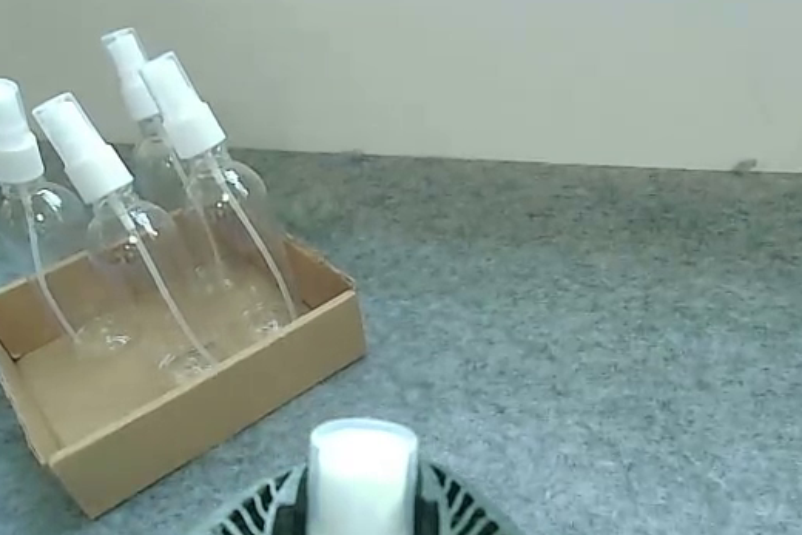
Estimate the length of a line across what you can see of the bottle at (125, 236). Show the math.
Physical span ≈ 3.9 cm
Endpoints: (91, 257), (166, 212)
Apparent span = √((166 − 91)² + (257 − 212)²) = 87 px
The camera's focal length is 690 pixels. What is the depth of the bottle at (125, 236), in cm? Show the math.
Depth = focal length × physical span ÷ apparent span = 690 × 3.9 ÷ 87 = 30.9 cm
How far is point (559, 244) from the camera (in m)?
0.403
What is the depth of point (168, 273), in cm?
31.5
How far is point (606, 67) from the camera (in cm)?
42.0
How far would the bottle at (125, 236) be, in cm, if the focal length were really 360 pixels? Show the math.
Depth = focal length × physical span ÷ apparent span = 360 × 3.9 ÷ 87 = 16.1 cm
